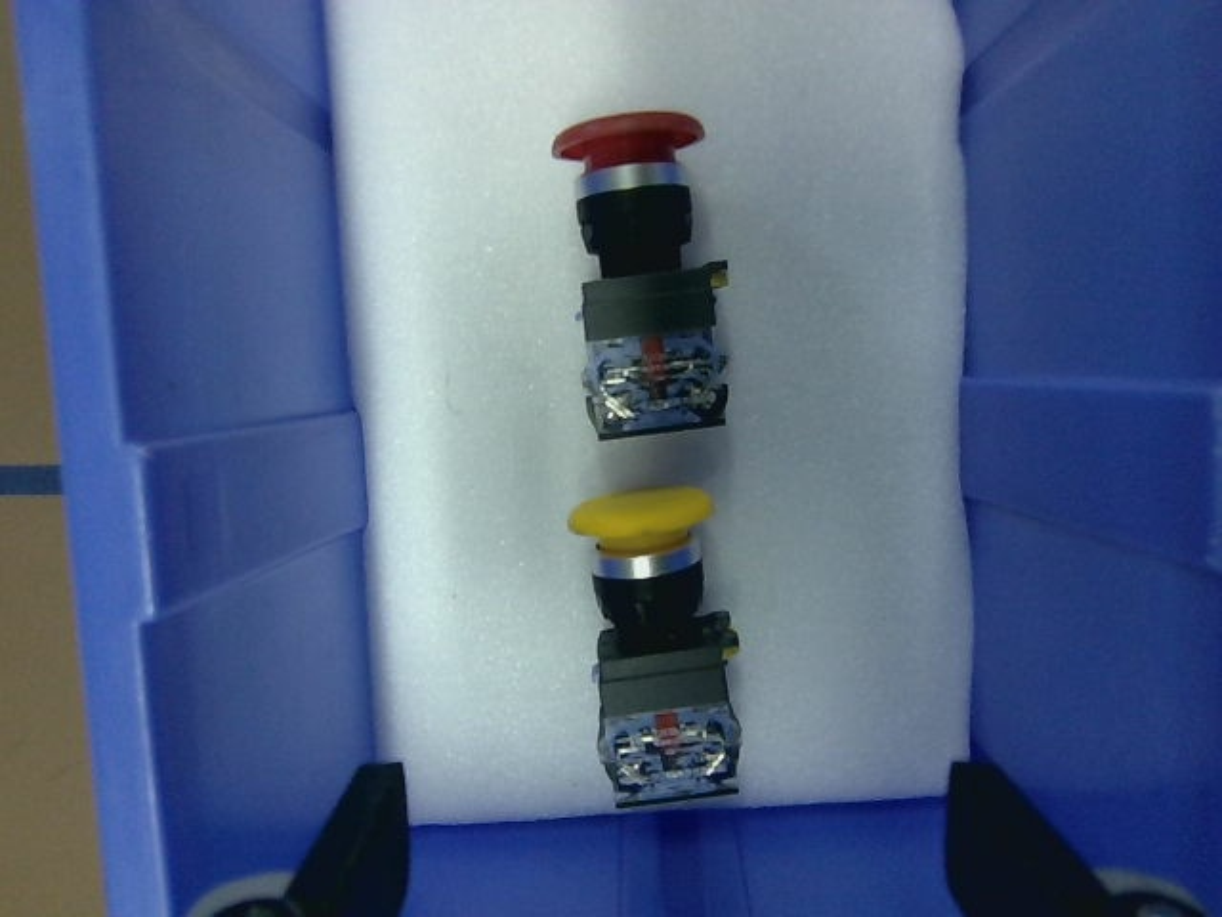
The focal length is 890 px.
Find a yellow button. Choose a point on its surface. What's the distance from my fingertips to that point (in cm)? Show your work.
Where the fingertips would meet: at (684, 779), depth ≈ 16.0 cm
Yellow button: at (634, 520), depth ≈ 22.5 cm
Ahead = object depth − fingertip depth = 22.5 − 16.0 = 6.5 cm
Right of the fingertips ≈ -0.8 cm
Down from the fingertips ≈ -4.3 cm
Distance = √(ahead² + right² + down²) = √(6.5² + (-0.8)² + (-4.3)²) = 7.8 cm
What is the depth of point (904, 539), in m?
0.250
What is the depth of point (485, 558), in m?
0.254
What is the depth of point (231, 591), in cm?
18.1
